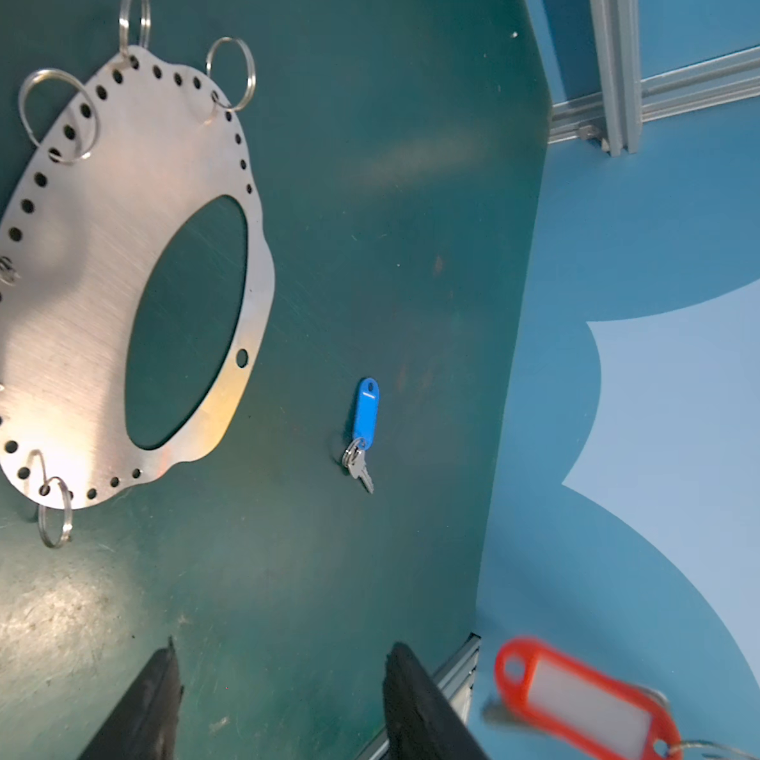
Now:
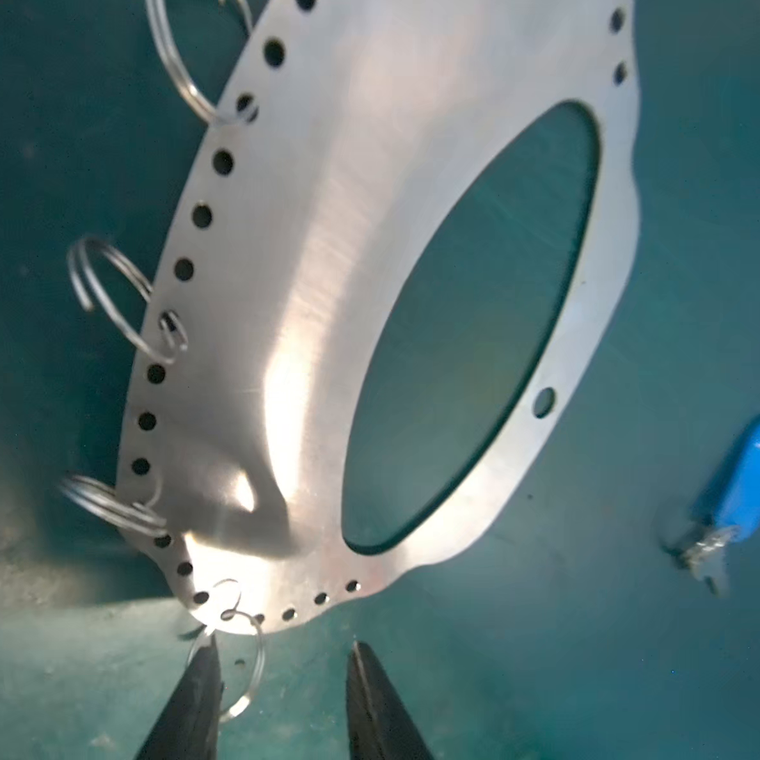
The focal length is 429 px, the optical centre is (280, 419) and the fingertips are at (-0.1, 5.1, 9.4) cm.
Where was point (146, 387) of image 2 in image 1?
out of view
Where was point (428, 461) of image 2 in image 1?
[179, 392]
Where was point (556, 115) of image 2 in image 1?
[223, 201]
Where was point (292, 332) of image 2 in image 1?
[85, 285]
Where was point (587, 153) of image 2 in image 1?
[242, 223]
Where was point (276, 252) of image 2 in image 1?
[72, 237]
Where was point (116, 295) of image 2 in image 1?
out of view
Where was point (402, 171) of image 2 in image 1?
[146, 211]
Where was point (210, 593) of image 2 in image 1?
[30, 469]
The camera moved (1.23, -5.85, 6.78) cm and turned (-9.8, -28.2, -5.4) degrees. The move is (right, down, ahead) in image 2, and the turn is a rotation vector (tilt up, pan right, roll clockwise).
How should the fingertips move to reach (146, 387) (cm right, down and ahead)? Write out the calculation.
Match in image 1: out of view, so can't triangulate
Estimated depth ≈ 8.8 cm
Right of the camera = (x - centre x) × depth / focal length = (146 - 280) × 8.8 / 429 = -2.7 cm
Down from the camera = (y - centre y) × depth / focal length = (387 - 419) × 8.8 / 429 = -0.7 cm
Offset = (right, down, depth) - fingertips = (-2.7, -0.7, 8.8) - (-0.1, 5.1, 9.4) = (-2.6, -5.8, -0.6) cm
Between the fingers? no
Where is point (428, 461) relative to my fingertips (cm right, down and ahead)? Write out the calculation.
Match in image 1: (179, 392)
Lens distortion: small
Without the rotation = (179, 392) rotated by (9.8, 28.2, 5.4) degrees = (402, 315)
Disparity in y = 315 - 461 = -146 px
Pixels from centre = 315 - 419 = -104 px
Depth = (focal length × move down - pixels from centre × move ahead) / disparity = (429 × (-5.85) - (-104) × 6.78) / (-146) = (-2509.65 - (-705.12)) / (-146) = -1804.53 / (-146) = 12.4 cm
Right of the camera = (x - centre x) × depth / focal length = (428 - 280) × 12.4 / 429 = 4.3 cm
Down from the camera = (y - centre y) × depth / focal length = (461 - 419) × 12.4 / 429 = 1.2 cm
Offset = (right, down, depth) - fingertips = (4.3, 1.2, 12.4) - (-0.1, 5.1, 9.4) = (4.4, -3.9, 3.0) cm
Between the fingers? no
